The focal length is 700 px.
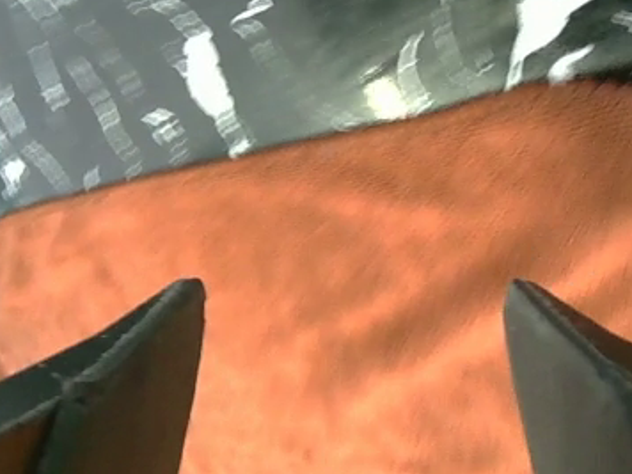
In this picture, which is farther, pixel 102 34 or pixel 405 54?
pixel 102 34

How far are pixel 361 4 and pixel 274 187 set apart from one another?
0.080m

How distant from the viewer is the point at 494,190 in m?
0.186

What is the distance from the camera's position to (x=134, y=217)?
1.020ft

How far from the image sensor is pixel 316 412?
11.79 inches

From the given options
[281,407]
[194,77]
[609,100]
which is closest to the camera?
[609,100]

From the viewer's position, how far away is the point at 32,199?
1.204ft

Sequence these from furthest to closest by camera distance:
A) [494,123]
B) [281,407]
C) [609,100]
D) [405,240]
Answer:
[281,407] > [405,240] > [494,123] > [609,100]

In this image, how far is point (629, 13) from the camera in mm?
140

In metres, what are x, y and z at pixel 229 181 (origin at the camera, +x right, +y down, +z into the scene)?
(-0.031, -0.020, 0.256)

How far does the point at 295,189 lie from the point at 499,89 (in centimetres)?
8.8

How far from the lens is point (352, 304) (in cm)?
24.8

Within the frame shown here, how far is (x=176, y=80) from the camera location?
0.805 feet

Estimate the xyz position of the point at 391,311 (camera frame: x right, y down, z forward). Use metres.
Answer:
(0.026, 0.025, 0.238)

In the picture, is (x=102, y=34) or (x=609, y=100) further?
(x=102, y=34)

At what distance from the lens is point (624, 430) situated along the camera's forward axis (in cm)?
8.1

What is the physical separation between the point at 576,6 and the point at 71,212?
26.7cm

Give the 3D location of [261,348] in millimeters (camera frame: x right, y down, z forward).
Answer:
(-23, 47, 301)

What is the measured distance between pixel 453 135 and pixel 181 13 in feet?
0.333

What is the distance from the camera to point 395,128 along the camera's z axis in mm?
196

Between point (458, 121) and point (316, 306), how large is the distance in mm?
105

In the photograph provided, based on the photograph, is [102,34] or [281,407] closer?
[102,34]

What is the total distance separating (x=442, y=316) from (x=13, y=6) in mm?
212
